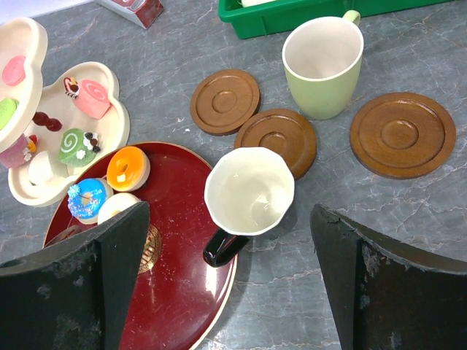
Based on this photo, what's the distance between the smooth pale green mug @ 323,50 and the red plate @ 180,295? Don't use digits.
Fourteen inches.
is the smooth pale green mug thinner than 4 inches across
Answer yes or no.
Yes.
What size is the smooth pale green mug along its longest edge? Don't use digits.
Four inches.
